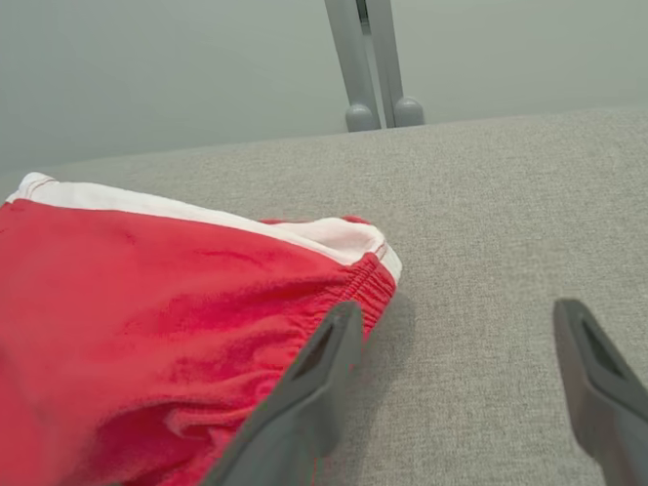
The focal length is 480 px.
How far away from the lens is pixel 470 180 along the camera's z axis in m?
0.31

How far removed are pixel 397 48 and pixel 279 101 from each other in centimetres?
17.7

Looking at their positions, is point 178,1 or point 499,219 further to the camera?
point 178,1

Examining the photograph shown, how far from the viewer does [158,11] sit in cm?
64.9

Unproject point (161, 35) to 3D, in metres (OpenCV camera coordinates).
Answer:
(-0.194, -0.255, 0.668)

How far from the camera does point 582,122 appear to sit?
34.8cm

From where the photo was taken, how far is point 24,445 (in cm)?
19.9

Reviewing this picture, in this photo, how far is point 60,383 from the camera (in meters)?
0.18

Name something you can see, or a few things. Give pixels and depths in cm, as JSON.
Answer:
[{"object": "garment", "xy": [89, 317], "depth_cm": 21.7}, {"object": "grey post", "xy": [365, 24], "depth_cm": 63.8}]

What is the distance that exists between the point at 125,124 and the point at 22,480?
0.65 metres

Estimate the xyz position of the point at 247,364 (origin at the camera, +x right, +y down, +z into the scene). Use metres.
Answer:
(-0.026, 0.043, 0.177)

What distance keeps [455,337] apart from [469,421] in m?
0.04

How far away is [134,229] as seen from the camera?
0.28m

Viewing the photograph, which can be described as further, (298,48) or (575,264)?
(298,48)

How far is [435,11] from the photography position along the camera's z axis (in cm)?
59.7

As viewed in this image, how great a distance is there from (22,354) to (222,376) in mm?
88

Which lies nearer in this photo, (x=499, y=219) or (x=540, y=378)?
(x=540, y=378)

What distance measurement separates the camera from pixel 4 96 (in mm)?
759
